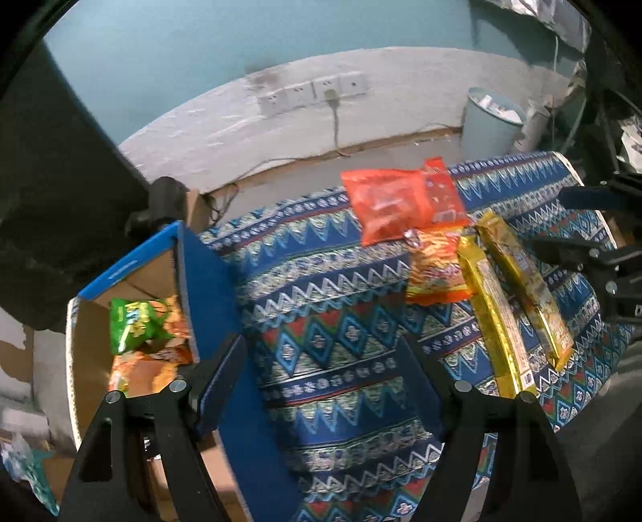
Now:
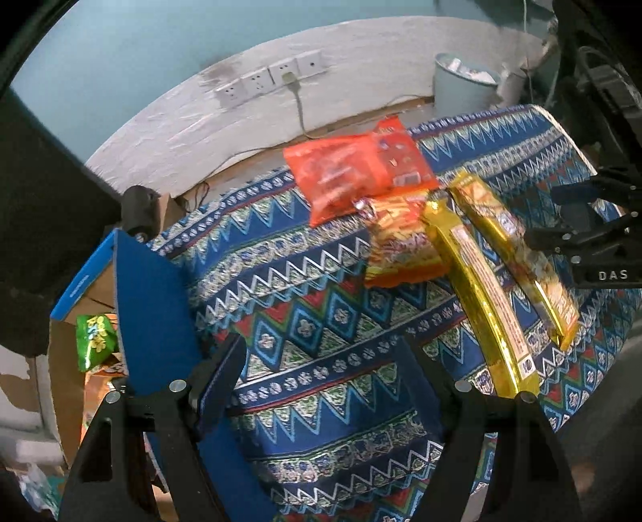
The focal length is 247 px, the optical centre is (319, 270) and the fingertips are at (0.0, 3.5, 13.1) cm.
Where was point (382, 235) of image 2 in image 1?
[425, 262]
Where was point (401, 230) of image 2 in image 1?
[441, 259]
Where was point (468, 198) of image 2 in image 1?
[492, 237]
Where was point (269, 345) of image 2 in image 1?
[321, 345]
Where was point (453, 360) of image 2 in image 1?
[468, 371]
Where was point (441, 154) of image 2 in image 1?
[473, 195]
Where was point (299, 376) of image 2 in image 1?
[344, 374]
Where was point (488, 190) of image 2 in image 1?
[508, 231]
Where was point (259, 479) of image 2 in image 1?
[289, 469]
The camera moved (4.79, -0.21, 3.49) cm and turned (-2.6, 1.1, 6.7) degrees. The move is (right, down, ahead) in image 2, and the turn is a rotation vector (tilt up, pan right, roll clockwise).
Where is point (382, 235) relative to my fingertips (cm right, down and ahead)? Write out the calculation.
In image 1: (425, 262)
Lens distortion: too large to triangulate
Estimated depth ≈ 20.2 cm
Right of the camera ≈ 5.3 cm
Down from the camera ≈ -3.0 cm
Offset = (right, down, depth) − fingertips = (5.3, -3.0, 20.2) − (0.0, 3.5, 13.1) = (5.3, -6.5, 7.1) cm
Is that point where the fingertips would close? no
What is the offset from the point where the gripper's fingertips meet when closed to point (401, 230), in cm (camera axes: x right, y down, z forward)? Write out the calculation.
In image 1: (441, 259)
Lens distortion: too large to triangulate
Estimated depth ≈ 19.2 cm
Right of the camera ≈ 6.7 cm
Down from the camera ≈ -3.3 cm
Offset = (right, down, depth) − fingertips = (6.7, -3.3, 19.2) − (0.0, 3.5, 13.1) = (6.7, -6.8, 6.1) cm
Is that point where the fingertips would close? no
